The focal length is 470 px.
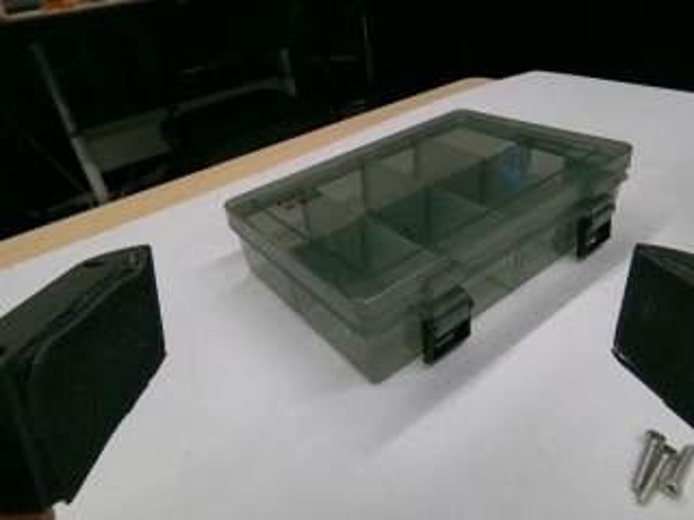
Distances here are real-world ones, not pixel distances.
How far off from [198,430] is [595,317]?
0.629 ft

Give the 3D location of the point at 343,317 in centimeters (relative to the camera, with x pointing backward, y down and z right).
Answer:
(-19.4, 2.4, -0.1)

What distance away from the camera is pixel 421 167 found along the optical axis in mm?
341

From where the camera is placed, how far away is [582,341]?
0.22m

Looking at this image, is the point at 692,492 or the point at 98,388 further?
the point at 692,492

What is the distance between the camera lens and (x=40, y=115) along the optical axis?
4.825 feet

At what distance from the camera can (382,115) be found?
56.6 centimetres

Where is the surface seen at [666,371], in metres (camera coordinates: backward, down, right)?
(-0.079, 0.019, 0.055)

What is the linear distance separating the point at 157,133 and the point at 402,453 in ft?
5.13

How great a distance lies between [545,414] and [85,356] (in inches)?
6.85

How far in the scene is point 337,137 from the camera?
1.724ft

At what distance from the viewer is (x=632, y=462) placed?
6.57 inches

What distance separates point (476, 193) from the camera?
29.8 cm

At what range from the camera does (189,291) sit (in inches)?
11.17

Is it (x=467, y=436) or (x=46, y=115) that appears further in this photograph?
(x=46, y=115)

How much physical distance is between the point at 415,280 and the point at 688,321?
4.70 inches

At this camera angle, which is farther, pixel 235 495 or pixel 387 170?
pixel 387 170

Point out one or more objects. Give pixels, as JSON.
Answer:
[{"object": "smoky grey compartment box", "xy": [428, 232]}]
